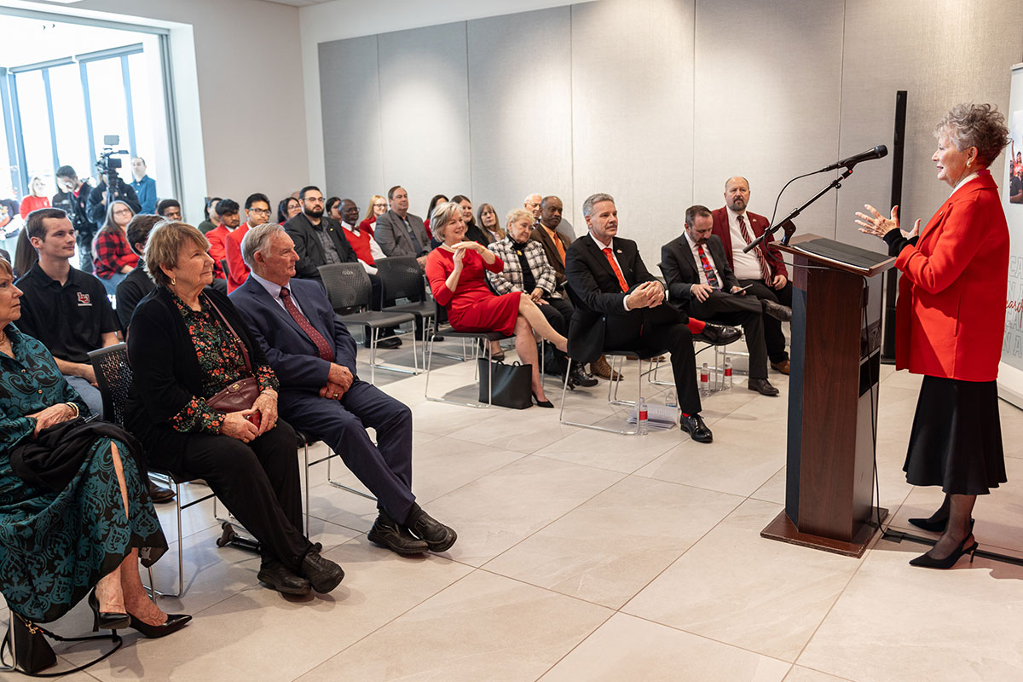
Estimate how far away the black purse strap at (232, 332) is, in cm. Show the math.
Edge pixels: (208, 298), (254, 377)
Physical size across the line of sight ≈ 35.5 cm
Size in pixels = √((254 − 208)² + (377 − 298)²) = 91 px
Focal length ≈ 830 px
Distance = focal length × physical size ÷ size in pixels = 830 × 35.5 ÷ 91 = 323.8 cm
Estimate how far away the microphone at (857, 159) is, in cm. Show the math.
Edge pixels: (821, 172), (886, 146)
Physical size across the line of sight ≈ 27.2 cm
Size in pixels = √((886 − 821)² + (172 − 146)²) = 70 px
Distance = focal length × physical size ÷ size in pixels = 830 × 27.2 ÷ 70 = 322.5 cm
